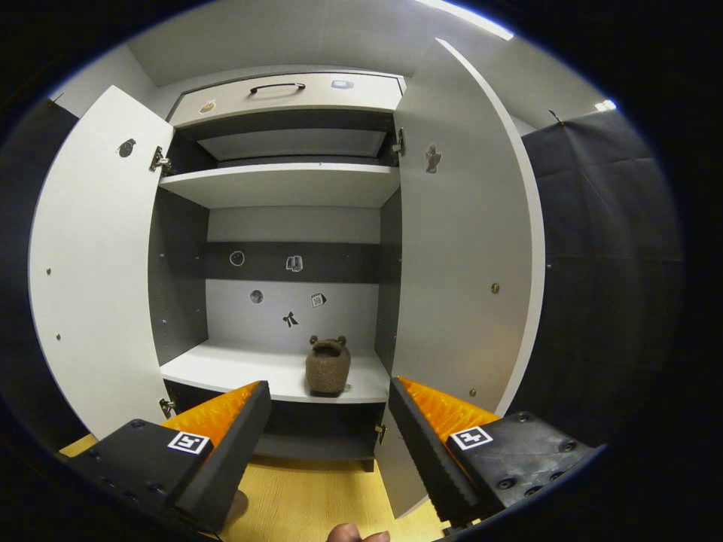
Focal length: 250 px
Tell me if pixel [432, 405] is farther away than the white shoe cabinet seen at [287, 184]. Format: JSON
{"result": false}

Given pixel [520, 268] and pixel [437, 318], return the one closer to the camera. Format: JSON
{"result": "pixel [520, 268]"}

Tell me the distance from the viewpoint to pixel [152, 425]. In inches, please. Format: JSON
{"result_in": 1.9}

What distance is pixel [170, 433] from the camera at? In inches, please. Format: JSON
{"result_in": 2.0}

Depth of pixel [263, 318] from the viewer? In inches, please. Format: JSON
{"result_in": 25.3}

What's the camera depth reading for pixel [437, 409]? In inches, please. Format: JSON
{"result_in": 3.8}

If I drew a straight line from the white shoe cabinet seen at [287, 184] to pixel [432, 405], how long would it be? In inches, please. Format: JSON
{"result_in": 18.9}

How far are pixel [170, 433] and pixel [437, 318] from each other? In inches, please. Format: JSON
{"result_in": 10.3}

